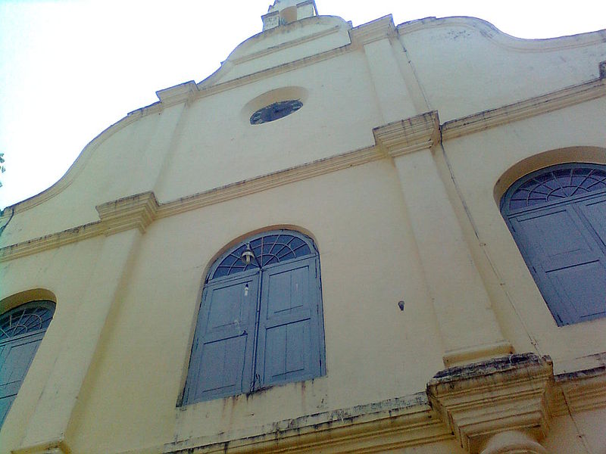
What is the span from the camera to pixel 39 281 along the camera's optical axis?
7438 mm

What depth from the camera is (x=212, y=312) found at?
20.0ft

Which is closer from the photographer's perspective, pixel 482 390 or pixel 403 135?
pixel 482 390

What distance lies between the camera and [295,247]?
21.4 feet

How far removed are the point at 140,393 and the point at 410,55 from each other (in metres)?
6.91

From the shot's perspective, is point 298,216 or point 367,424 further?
point 298,216

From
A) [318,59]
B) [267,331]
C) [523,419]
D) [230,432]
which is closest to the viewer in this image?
[523,419]

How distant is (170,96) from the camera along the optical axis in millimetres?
10758

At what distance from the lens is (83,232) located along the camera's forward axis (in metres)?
7.85

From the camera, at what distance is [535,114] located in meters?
6.94

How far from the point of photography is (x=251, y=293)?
6.11 meters

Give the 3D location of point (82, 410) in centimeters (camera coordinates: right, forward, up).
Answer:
(-212, 533, -177)

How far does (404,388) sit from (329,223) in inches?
96.1

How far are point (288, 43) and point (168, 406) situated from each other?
8710 mm

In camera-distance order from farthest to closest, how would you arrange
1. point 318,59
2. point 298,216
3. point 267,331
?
point 318,59 > point 298,216 > point 267,331

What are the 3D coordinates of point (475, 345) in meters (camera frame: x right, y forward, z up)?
(1.37, 4.41, -0.94)

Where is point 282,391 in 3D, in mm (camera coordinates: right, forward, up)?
(-177, 4891, -1454)

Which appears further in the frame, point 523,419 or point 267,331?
point 267,331

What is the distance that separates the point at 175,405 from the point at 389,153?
12.7 feet

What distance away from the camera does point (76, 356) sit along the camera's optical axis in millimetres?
5805

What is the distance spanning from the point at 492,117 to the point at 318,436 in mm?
4712

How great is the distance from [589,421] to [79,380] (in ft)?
14.9

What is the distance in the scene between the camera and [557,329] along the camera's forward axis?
4.58m
